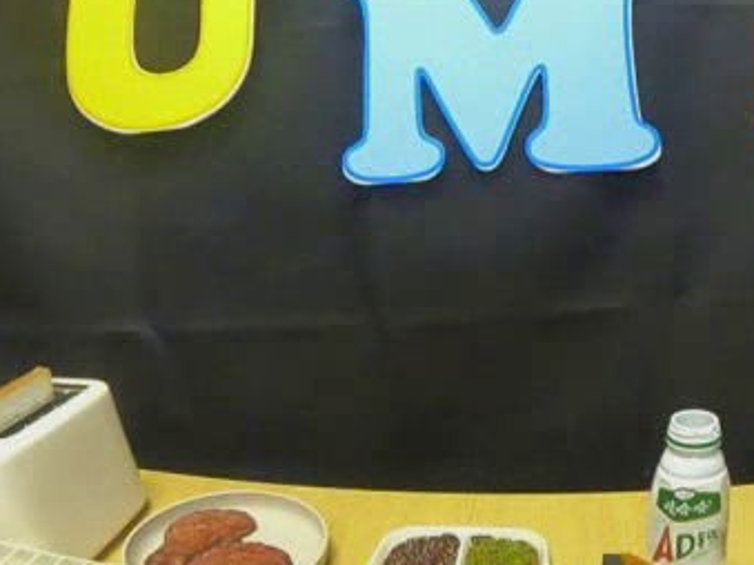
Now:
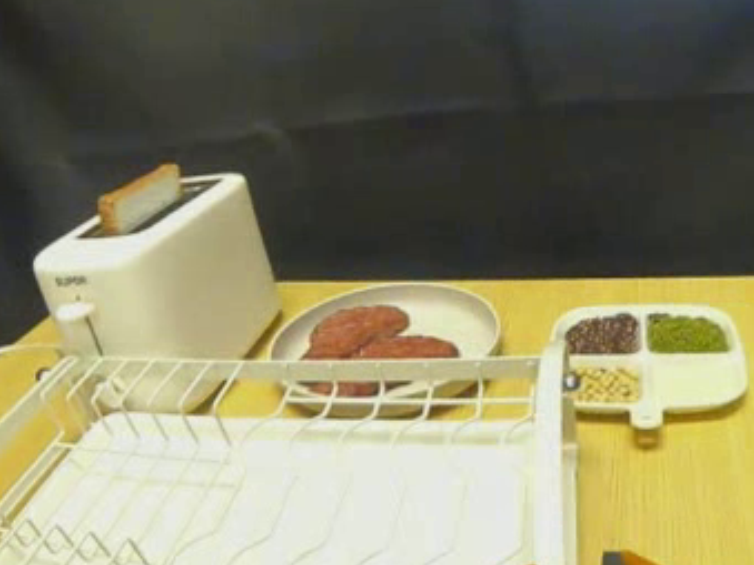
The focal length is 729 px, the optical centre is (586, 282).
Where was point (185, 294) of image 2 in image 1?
[48, 495]
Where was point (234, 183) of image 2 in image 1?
[99, 391]
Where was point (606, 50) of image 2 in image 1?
[449, 266]
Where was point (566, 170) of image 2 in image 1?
[413, 381]
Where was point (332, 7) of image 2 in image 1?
[196, 213]
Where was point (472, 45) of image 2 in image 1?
[323, 258]
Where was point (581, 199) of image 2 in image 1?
[429, 408]
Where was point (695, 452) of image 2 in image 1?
out of view
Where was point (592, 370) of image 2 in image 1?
out of view
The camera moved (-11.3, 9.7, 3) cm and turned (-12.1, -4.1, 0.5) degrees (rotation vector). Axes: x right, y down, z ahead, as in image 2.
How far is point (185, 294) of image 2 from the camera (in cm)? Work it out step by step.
Match in image 1: (48, 495)
Lens distortion: too large to triangulate
Depth: about 50.2 cm
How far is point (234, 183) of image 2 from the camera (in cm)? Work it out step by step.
Match in image 1: (99, 391)
Lens distortion: too large to triangulate
Depth: about 59.7 cm
